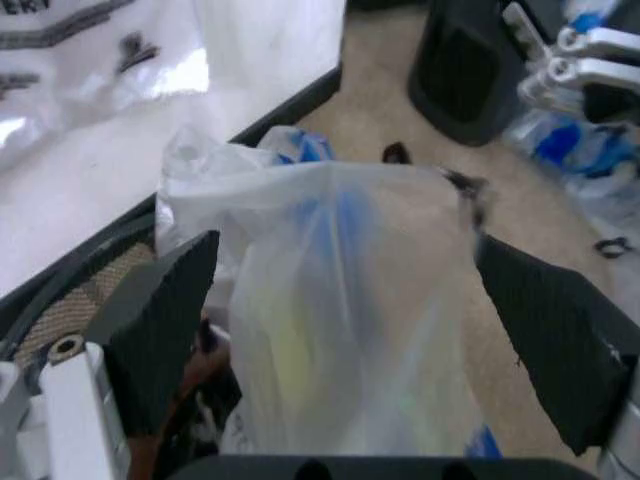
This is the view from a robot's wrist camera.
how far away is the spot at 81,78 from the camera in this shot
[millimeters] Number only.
323
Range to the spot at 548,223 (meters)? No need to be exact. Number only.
0.61
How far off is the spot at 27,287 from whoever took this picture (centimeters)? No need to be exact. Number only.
43
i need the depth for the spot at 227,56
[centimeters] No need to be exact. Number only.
48
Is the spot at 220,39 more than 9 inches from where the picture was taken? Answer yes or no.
Yes
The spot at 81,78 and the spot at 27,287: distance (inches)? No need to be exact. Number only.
10
